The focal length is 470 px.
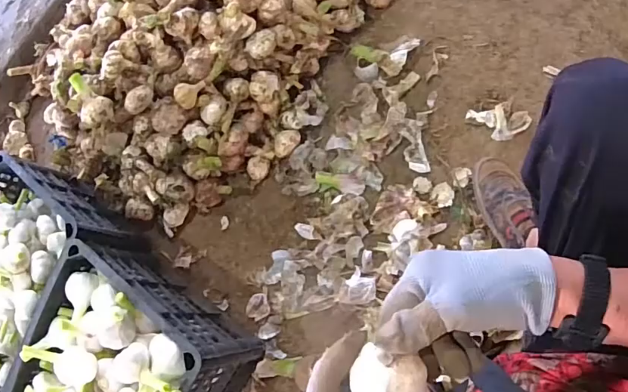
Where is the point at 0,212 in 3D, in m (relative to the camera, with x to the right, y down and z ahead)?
(-0.537, 0.010, 0.668)

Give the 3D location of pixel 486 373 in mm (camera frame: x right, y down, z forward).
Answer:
(174, 175, 422)

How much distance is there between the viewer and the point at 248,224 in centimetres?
80.4

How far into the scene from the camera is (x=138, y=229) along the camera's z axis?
2.794 ft

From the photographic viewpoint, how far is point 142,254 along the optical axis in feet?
2.590

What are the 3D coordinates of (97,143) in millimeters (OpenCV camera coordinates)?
(-413, -110, 822)

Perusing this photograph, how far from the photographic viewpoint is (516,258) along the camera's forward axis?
26.8 cm

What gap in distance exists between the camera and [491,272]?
26.9 centimetres

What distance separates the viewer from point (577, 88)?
1.020ft

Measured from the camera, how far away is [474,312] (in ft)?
0.864

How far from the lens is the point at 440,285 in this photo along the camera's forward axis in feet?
0.922

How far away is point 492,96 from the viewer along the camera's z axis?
75.1 cm
